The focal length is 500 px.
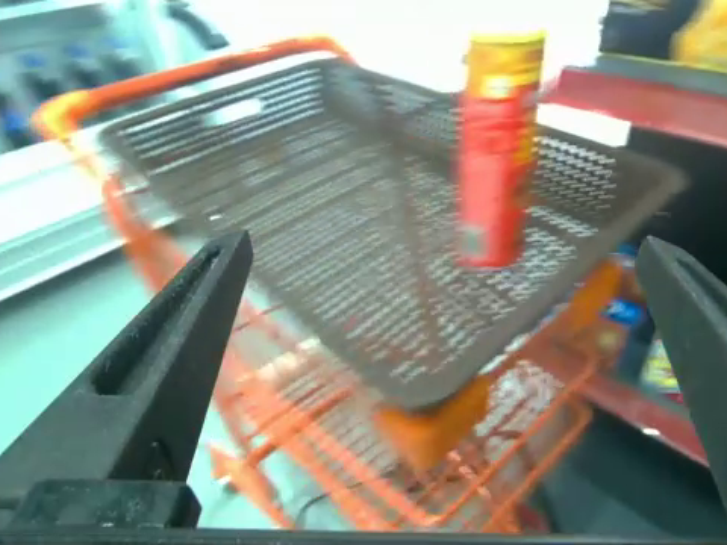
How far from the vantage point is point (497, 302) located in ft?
1.401

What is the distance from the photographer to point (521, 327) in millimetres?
298

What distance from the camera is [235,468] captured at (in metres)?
0.969

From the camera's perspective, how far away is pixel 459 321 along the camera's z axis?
1.350ft

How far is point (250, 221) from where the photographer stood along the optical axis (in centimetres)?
54.5

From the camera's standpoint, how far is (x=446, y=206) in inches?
21.21

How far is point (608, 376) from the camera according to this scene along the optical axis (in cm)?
70.1

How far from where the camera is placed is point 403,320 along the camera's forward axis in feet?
1.409
